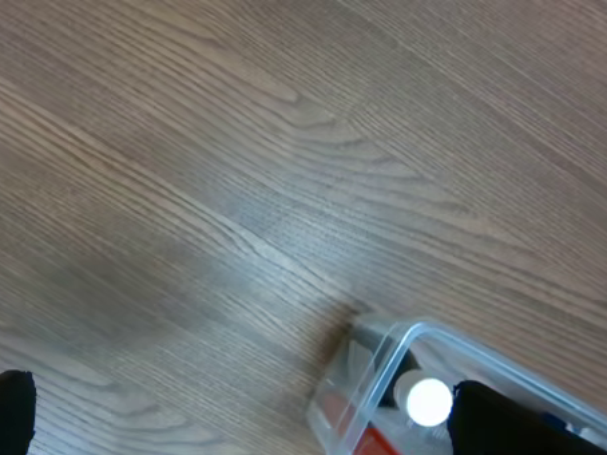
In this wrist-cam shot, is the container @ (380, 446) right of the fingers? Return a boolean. true
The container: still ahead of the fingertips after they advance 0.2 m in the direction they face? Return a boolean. false
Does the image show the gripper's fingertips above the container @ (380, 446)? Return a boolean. true
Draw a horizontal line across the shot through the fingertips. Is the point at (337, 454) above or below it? below
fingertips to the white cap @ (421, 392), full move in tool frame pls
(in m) right by 0.110, down by 0.125, forward by 0.125
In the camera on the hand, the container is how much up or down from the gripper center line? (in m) down by 0.167
